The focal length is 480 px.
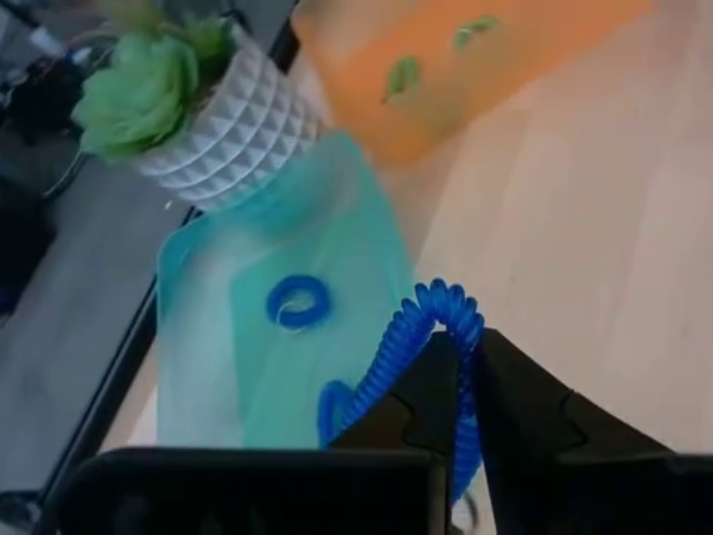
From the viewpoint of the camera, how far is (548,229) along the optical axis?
301 millimetres

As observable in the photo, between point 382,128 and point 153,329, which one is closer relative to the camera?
point 382,128

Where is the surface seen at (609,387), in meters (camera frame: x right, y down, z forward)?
(0.138, 0.065, 0.248)

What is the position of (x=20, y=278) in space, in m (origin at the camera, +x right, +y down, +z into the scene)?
(-1.567, 0.053, 2.408)

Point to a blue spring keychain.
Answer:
(424, 335)

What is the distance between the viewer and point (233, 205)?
391 mm

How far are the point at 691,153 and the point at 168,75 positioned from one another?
333 millimetres

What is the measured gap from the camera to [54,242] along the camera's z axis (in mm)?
2396

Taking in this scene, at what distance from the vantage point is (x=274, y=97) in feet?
1.194

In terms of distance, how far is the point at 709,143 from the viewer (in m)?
0.270

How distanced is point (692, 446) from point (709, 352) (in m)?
0.049

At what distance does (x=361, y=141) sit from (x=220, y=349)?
20.3 centimetres

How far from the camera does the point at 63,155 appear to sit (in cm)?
271.7

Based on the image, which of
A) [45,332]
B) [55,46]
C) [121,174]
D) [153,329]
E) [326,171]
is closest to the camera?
[326,171]

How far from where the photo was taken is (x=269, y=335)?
0.390 meters

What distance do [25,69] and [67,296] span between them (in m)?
1.609

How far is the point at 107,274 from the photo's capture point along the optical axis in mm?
2070

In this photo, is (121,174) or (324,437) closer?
(324,437)
